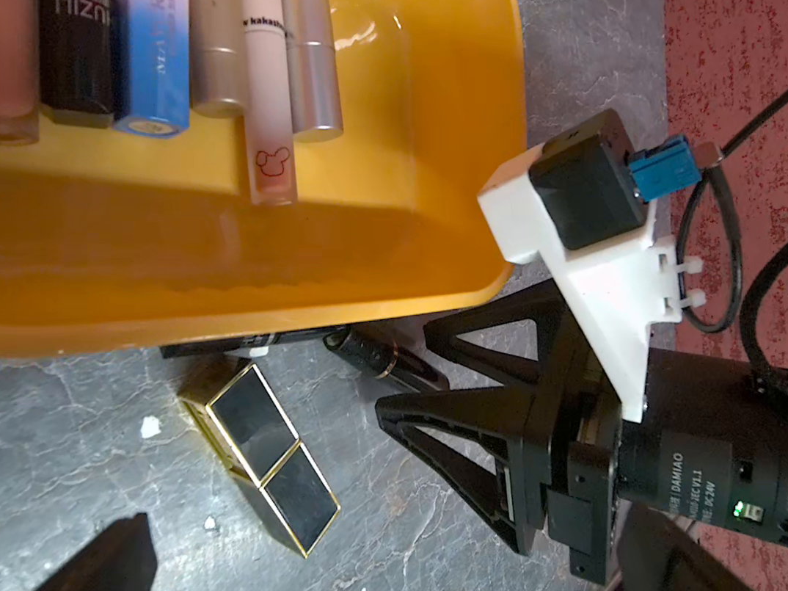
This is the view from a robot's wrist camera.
(1) The shallow orange-yellow plastic storage box at x=96, y=238 within 0.3 m of the fingers' ends? Answer in JSON.
Solution: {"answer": true}
